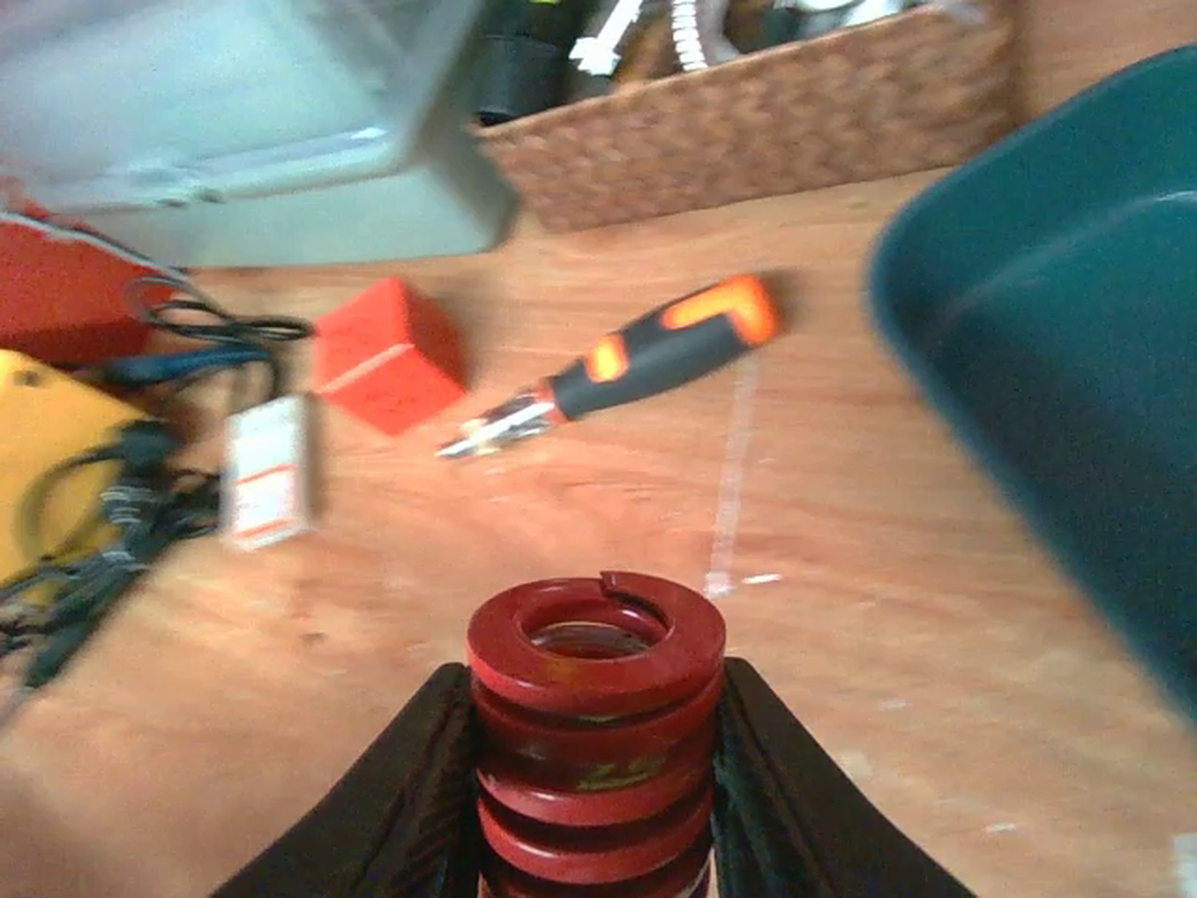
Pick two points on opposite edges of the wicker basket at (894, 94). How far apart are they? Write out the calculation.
Real size ~ 24.4 cm
Edges: (524, 197), (1011, 65)
Apparent size = sqrt((1011 - 524)**2 + (197 - 65)**2) = 505 px
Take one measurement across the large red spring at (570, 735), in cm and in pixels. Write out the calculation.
Real size ~ 2.6 cm
Edges: (485, 735), (715, 735)
Apparent size = 715 - 485 = 230 px
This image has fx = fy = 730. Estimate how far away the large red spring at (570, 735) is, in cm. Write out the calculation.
Distance = focal length * real size / apparent size = 730 * 2.6 / 230 = 8.3 cm
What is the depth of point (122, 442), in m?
0.493
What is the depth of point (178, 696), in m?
0.428
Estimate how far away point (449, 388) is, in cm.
41.3
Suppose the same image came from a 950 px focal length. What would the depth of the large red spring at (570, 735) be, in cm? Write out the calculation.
Distance = focal length * real size / apparent size = 950 * 2.6 / 230 = 10.7 cm
